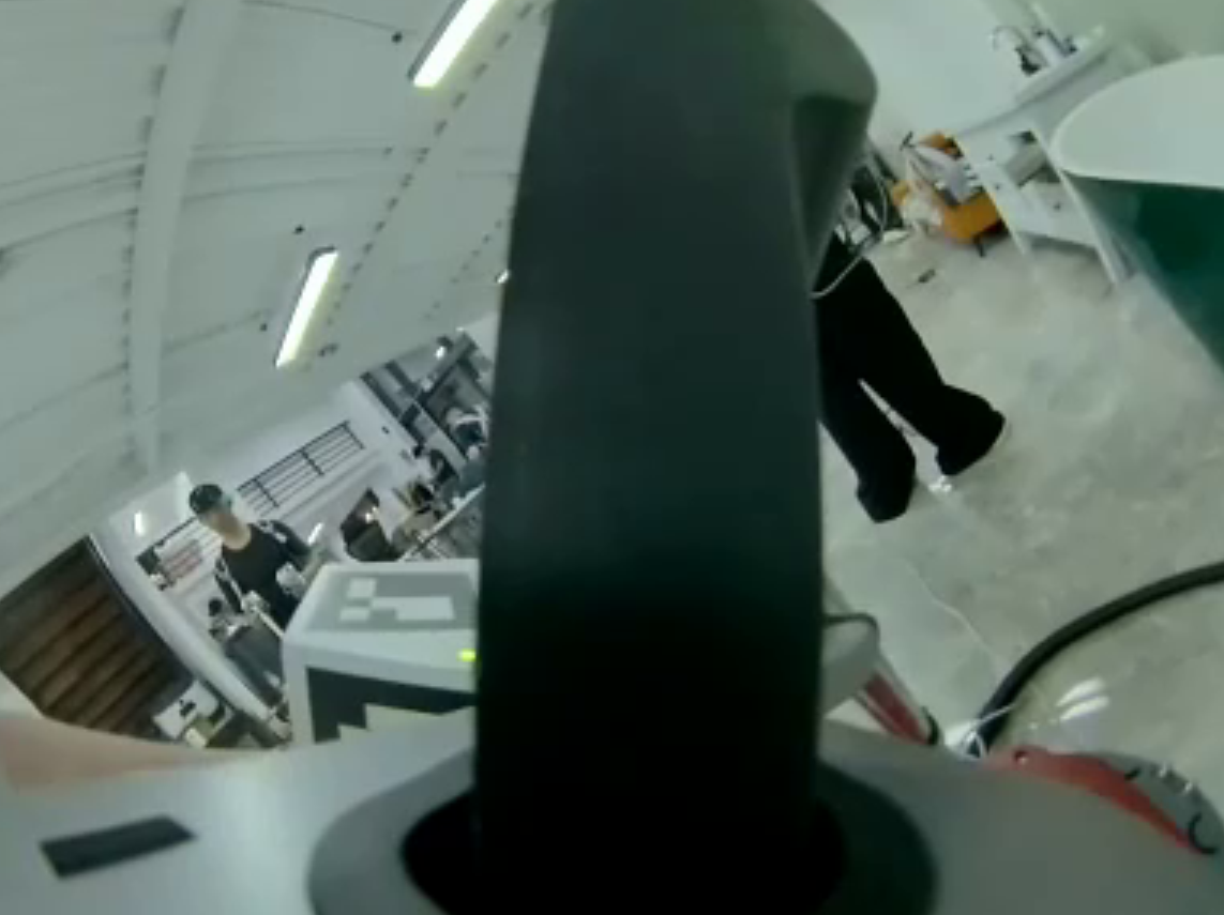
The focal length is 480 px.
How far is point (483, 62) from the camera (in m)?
2.478
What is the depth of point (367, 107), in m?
2.152
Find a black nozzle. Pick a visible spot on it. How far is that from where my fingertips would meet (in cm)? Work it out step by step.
Where the fingertips would meet: at (610, 670), depth: about 10.7 cm
Black nozzle: at (650, 415), depth: about 7.8 cm
Forward = object depth - fingertip depth = 7.8 - 10.7 = -2.9 cm
Right of the fingertips: about 0.9 cm
Down from the fingertips: about -5.7 cm
Total distance = sqrt(forward^2 + right^2 + down^2) = sqrt((-2.9)^2 + 0.9^2 + (-5.7)^2) = 6.5 cm
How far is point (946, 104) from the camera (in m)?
2.555
